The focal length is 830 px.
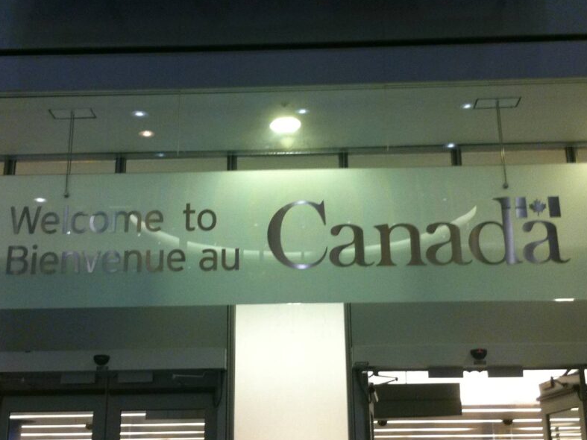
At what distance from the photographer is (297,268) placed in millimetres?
5451

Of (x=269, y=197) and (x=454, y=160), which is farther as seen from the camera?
(x=454, y=160)

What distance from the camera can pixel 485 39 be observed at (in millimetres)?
5688

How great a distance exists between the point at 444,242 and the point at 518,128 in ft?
4.86

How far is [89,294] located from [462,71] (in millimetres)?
2916

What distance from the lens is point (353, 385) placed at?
624 cm

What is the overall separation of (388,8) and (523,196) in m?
1.58

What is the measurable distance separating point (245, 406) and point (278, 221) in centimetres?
158

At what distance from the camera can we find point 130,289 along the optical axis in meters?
5.42

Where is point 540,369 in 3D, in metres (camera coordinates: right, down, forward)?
(1.87, 1.13, 6.32)

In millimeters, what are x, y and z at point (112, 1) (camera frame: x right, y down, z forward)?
(-1260, -1528, 5762)

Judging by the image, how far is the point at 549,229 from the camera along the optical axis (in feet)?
18.2

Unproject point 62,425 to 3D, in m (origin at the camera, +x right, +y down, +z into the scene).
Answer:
(-1.77, 1.57, 6.30)

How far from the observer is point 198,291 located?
213 inches

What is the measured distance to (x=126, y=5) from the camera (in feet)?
18.9

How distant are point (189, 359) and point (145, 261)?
3.54 feet

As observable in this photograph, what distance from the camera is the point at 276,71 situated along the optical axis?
568 cm

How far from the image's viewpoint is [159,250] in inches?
216

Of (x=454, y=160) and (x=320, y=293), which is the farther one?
(x=454, y=160)

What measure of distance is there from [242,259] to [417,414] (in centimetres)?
191
